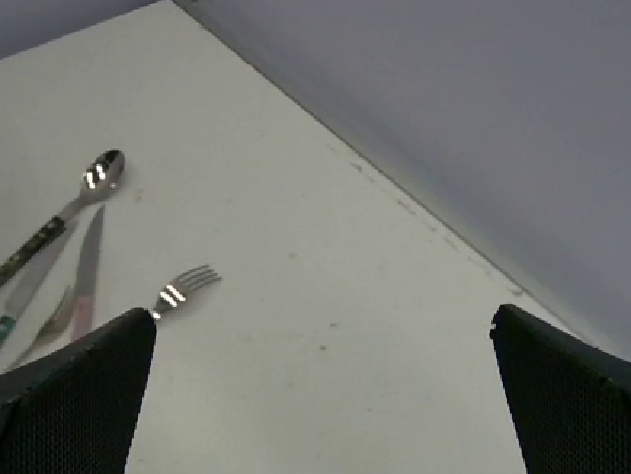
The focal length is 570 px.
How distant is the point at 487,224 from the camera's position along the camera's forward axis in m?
0.64

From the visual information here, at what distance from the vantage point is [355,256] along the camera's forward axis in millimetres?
605

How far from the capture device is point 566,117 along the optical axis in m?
0.50

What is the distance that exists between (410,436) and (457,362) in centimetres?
8.8

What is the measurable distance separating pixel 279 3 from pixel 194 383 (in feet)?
1.58

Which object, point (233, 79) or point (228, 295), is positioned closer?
point (228, 295)

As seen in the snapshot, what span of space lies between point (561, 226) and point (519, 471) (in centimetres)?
24.1

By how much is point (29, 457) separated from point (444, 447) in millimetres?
460

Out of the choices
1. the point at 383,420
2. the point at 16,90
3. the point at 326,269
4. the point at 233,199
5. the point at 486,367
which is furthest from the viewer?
the point at 16,90

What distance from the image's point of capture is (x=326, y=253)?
1.981 ft

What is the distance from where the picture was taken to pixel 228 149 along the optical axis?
0.68m

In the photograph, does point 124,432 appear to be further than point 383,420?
No

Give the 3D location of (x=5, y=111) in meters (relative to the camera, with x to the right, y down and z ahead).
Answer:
(-0.369, -0.150, 0.684)

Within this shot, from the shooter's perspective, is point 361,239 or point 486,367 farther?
point 361,239

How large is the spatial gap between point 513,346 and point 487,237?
1.729ft

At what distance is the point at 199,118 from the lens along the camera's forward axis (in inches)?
27.85

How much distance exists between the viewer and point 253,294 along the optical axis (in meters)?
0.57

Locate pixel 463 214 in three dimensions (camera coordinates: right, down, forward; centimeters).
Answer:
(16.9, -2.6, 65.2)

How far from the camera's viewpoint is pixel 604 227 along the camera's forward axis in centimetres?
53.3

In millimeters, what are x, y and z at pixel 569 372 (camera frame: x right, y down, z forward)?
(46, 24, 101)

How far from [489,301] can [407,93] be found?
24.4cm

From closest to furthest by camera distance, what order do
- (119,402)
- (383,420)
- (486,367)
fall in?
1. (119,402)
2. (383,420)
3. (486,367)

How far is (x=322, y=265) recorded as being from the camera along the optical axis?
1.950ft
